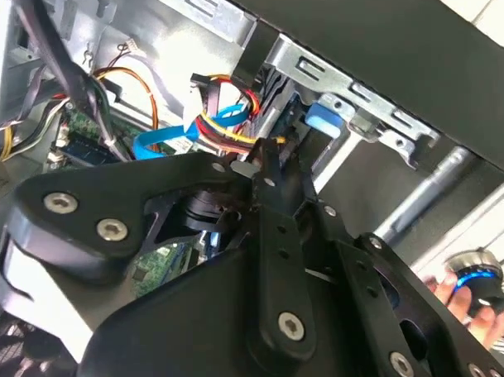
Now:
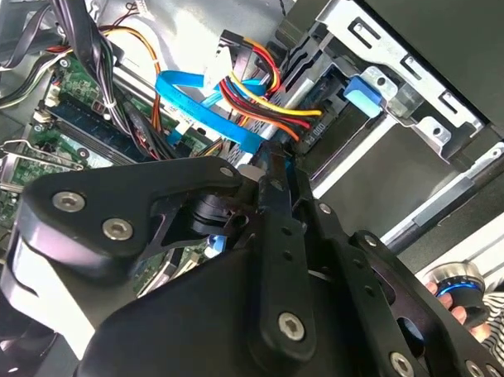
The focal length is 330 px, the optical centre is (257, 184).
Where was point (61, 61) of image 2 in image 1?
[67, 104]
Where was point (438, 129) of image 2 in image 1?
[400, 141]
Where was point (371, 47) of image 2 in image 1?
[318, 79]
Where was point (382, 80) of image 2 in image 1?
[338, 104]
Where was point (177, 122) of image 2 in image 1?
[174, 150]
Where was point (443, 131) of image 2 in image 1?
[406, 143]
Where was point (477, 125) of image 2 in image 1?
[434, 135]
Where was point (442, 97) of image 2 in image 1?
[394, 114]
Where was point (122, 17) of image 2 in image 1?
[115, 58]
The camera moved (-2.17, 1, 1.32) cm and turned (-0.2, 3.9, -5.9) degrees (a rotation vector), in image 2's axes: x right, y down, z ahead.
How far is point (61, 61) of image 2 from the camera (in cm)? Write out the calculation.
Match in image 1: (67, 104)
Lens distortion: small
Corrected for the turn = (67, 104) rotated by (0.2, -3.9, 5.9) degrees = (46, 78)
Disparity in y = 78 − 61 = 17 px
Pixels from centre = 78 − 184 = -106 px
Depth = (focal length × move down − pixels from centre × move ahead) ÷ disparity = (330 × 1 − (-106) × 1.32) ÷ 17 = (330 − (-139.92)) ÷ 17 = 469.92 ÷ 17 = 27.6 cm
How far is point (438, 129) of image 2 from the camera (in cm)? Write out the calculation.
Match in image 1: (400, 141)
Lens distortion: small
Corrected for the turn = (400, 141) rotated by (0.2, -3.9, 5.9) degrees = (378, 154)
Disparity in x = 378 − 438 = -60 px
Pixels from centre = 378 − 257 = 121 px
Depth = (focal length × move right − pixels from centre × move ahead) ÷ disparity = (330 × (-2.17) − 121 × 1.32) ÷ (-60) = (-716.1 − 159.72) ÷ (-60) = -875.82 ÷ (-60) = 14.6 cm
